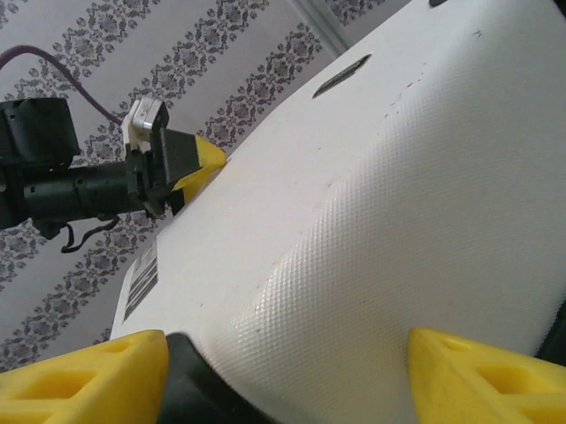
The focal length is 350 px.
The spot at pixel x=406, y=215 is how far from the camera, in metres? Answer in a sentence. The depth is 0.096 m.
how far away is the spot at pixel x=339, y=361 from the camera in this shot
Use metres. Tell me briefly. 0.088 m.
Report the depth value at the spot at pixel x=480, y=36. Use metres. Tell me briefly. Around 0.114 m.
